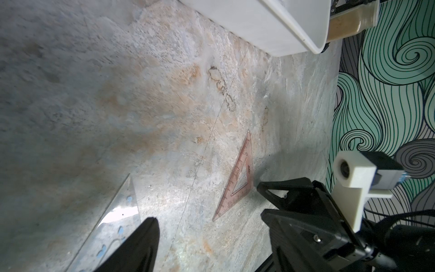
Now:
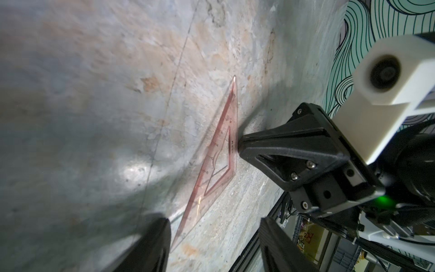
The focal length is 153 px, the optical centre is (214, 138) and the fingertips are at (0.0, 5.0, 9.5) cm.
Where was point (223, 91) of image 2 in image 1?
[234, 142]
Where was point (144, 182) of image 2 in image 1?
[190, 187]
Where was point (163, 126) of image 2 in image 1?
[202, 159]
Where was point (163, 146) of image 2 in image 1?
[201, 169]
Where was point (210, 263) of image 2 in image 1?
[220, 270]
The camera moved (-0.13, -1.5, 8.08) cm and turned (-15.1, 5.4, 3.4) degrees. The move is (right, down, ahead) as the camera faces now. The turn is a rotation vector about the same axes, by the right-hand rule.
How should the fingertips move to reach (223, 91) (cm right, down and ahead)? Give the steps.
Match in image 1: (234, 142)
Lens distortion: small
Corrected for the turn = (234, 142) rotated by (15.1, -5.4, -3.4) degrees = (219, 100)
Shift in y = 100 - 91 = 9 px, too small to triangulate
Depth ≈ 11.3 cm
Right of the camera ≈ 0.7 cm
Down from the camera ≈ -3.3 cm
Offset = (right, down, depth) - fingertips = (0.7, -3.3, 11.3) - (0.0, 5.0, 9.5) = (0.7, -8.3, 1.8) cm
Between the fingers? no
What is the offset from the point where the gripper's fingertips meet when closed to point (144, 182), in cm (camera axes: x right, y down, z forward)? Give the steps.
Match in image 1: (190, 187)
Lens distortion: small
Corrected for the turn = (190, 187) rotated by (15.1, -5.4, -3.4) degrees = (178, 147)
Shift in y = 147 - 182 = -35 px
Pixels from centre = 147 - 138 = 9 px
Depth = (focal length * move down - pixels from centre * move ahead) / shift = (153 * (-1.5) - 9 * 8.08) / (-35) = (-229.5 - 72.72) / (-35) = -302.22 / (-35) = 8.6 cm
Right of the camera ≈ -4.0 cm
Down from the camera ≈ 2.3 cm
Offset = (right, down, depth) - fingertips = (-4.0, 2.3, 8.6) - (0.0, 5.0, 9.5) = (-4.0, -2.7, -0.9) cm
Between the fingers? no
